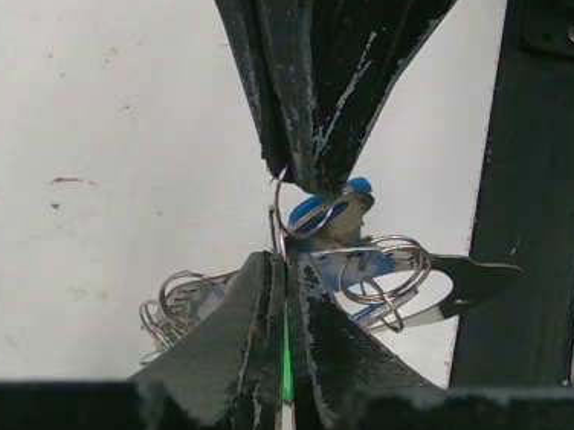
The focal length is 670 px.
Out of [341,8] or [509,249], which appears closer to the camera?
[341,8]

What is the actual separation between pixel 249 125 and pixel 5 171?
14.3cm

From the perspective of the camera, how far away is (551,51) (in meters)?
0.408

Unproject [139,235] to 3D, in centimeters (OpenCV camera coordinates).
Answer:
(-8.2, 1.1, 36.9)

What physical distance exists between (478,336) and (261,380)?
0.294 m

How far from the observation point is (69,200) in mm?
375

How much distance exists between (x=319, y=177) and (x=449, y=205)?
0.255 m

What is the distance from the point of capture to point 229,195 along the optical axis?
0.377 metres

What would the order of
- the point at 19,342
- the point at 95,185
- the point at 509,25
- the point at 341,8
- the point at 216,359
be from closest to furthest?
the point at 216,359, the point at 341,8, the point at 19,342, the point at 95,185, the point at 509,25

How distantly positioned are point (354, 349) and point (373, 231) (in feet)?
0.934

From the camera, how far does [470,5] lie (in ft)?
1.391

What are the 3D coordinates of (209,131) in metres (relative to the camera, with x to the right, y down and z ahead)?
(-0.045, -0.049, 0.390)

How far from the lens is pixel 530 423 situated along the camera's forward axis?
33 millimetres

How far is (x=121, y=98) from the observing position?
397 mm

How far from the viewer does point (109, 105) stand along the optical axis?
39.5cm

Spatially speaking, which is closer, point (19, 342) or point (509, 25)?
point (19, 342)

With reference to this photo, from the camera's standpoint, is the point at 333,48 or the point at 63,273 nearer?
the point at 333,48

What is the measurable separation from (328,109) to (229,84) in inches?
11.07

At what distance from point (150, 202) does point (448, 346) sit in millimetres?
181

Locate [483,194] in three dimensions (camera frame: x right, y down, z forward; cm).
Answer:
(11.3, -1.2, 38.0)

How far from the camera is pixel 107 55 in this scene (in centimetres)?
40.7

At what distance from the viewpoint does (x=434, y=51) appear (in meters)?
0.412

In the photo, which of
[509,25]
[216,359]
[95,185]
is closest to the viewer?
[216,359]
